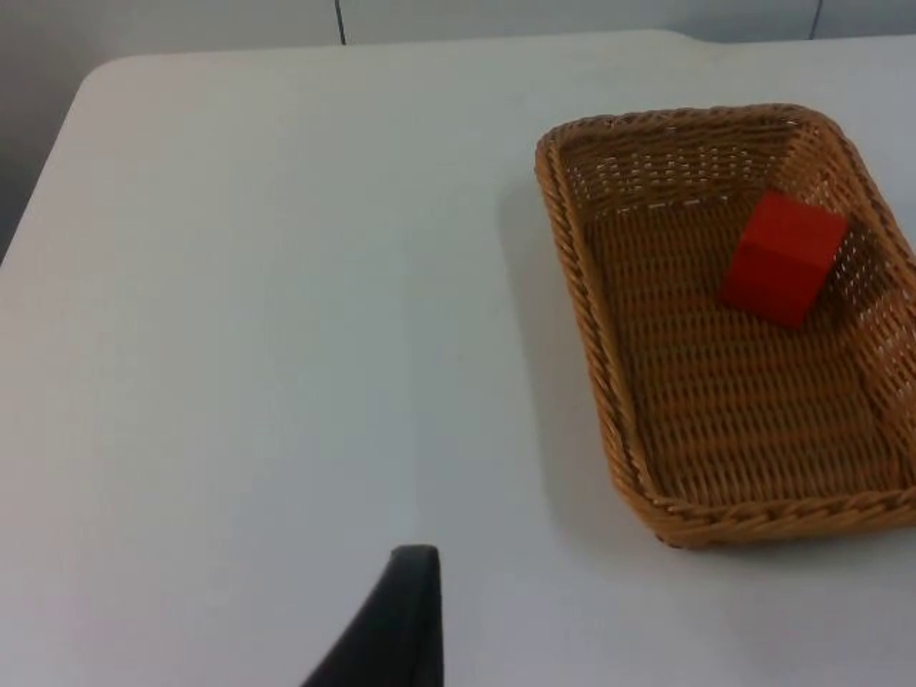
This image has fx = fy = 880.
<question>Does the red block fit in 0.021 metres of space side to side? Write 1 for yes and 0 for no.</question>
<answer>0</answer>
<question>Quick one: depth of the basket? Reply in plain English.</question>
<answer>0.478 metres.</answer>
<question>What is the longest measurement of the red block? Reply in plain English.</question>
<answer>About 0.069 metres, I think.</answer>
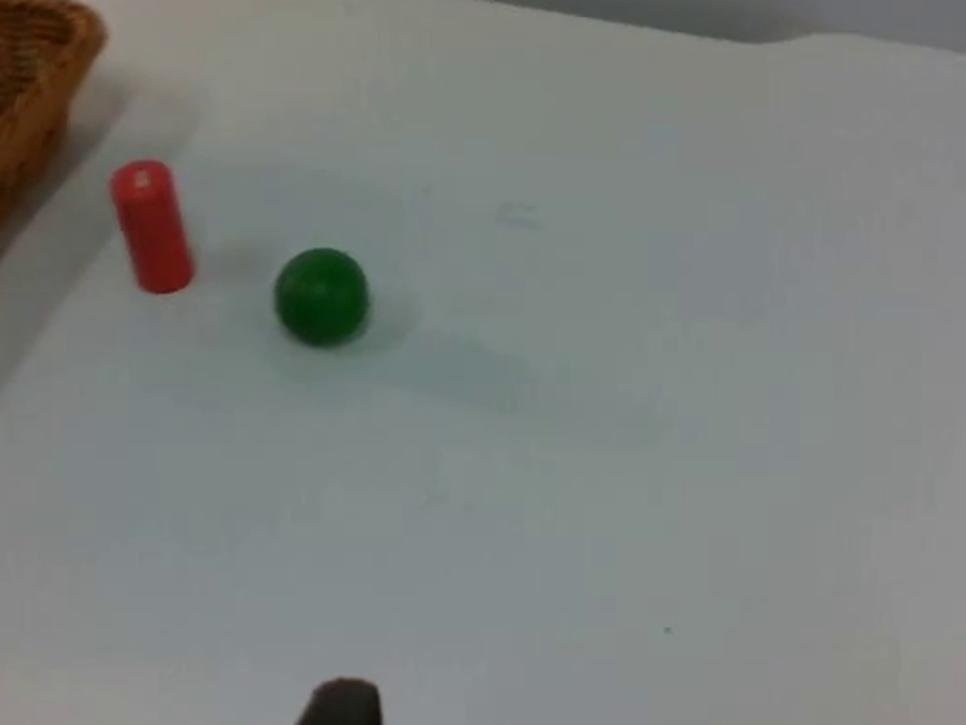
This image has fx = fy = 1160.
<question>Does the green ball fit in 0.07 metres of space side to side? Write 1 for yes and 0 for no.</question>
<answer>1</answer>
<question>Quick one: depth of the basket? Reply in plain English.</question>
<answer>0.664 metres.</answer>
